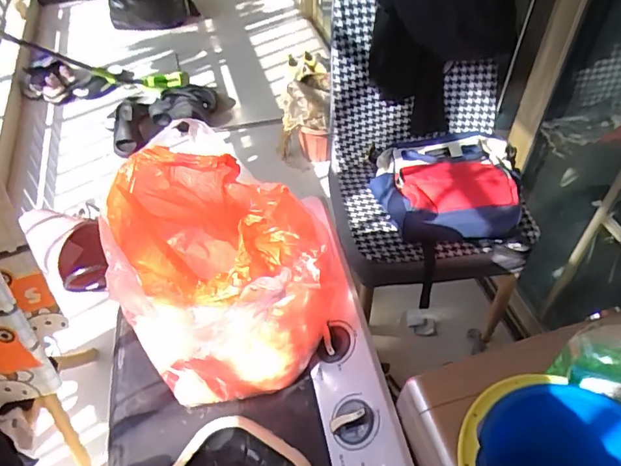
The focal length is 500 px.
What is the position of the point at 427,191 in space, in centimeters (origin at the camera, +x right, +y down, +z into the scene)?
(25.6, -9.1, 108.4)

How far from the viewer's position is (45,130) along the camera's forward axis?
212.7 cm

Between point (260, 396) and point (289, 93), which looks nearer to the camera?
point (260, 396)

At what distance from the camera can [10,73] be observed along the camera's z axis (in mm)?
2072

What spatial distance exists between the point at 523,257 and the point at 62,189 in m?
1.751

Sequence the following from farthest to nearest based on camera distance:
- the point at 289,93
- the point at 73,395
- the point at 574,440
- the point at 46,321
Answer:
1. the point at 289,93
2. the point at 73,395
3. the point at 46,321
4. the point at 574,440

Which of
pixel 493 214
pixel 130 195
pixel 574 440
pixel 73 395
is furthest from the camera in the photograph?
pixel 73 395

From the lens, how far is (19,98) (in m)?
2.108

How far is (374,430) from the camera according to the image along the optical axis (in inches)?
23.73

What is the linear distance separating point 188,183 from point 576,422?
0.524 m

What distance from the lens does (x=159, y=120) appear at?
2.020 metres

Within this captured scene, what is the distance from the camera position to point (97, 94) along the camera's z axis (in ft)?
6.424

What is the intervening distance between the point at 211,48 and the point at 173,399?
1.860 meters

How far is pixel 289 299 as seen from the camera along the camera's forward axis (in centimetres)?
61.8

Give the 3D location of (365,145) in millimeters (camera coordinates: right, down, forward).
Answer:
(145, -231, 1314)

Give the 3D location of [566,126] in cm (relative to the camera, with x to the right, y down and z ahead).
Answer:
(67.4, -28.0, 131.1)

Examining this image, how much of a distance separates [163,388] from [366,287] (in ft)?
2.030

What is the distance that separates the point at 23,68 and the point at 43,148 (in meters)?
0.332

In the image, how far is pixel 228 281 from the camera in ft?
2.076

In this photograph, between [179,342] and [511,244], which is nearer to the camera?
[179,342]

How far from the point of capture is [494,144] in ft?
4.112

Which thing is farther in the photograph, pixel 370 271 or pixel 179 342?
pixel 370 271

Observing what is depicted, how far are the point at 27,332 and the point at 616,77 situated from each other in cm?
154.7
